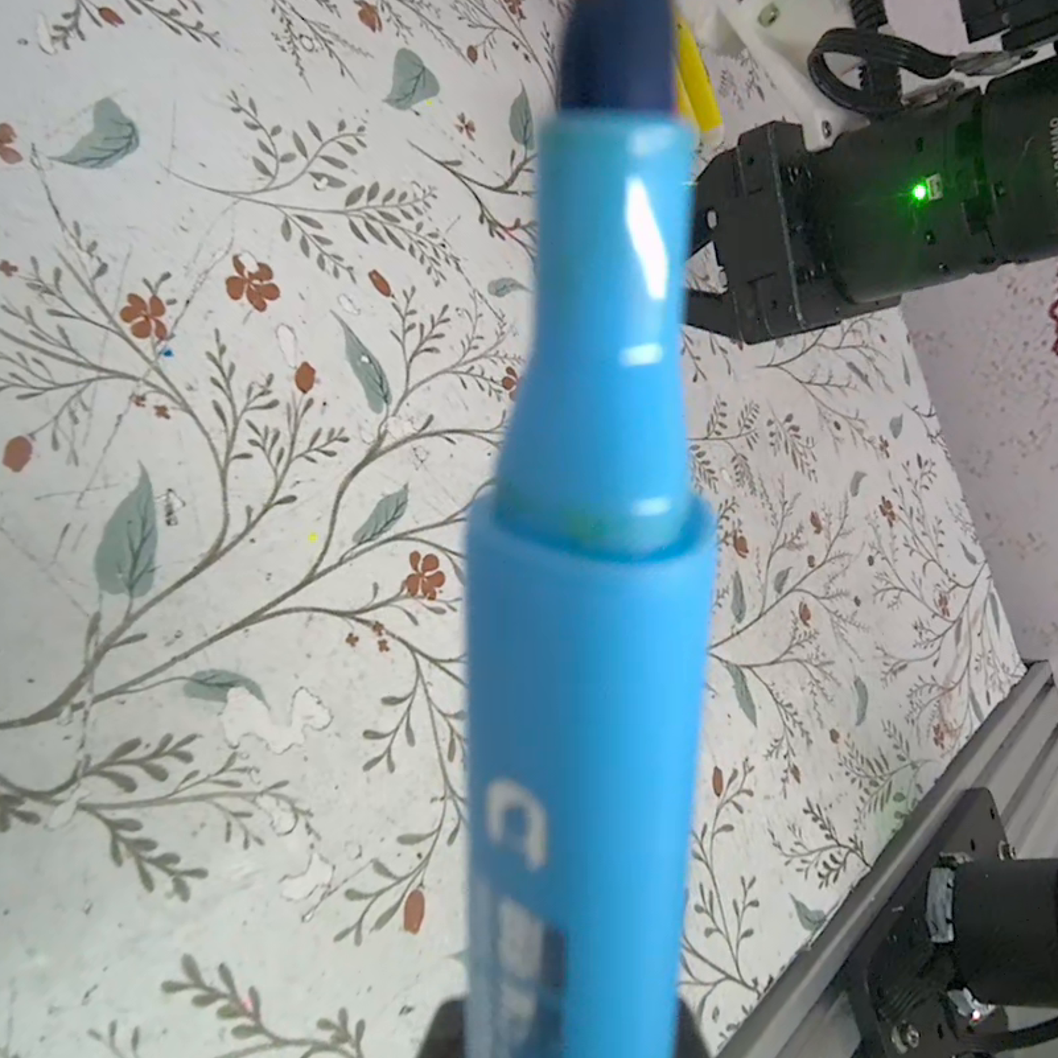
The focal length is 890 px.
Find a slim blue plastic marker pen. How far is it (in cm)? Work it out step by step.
Pixel: (585, 526)
Edges: (468, 642), (706, 648)
Apparent span = √((706 − 468)² + (648 − 642)²) = 238 px
Physical span ≈ 1.4 cm
Distance = focal length × physical span ÷ apparent span = 890 × 1.4 ÷ 238 = 5.2 cm
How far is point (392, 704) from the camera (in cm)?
26.0
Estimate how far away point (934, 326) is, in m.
0.711
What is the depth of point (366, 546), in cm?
26.7
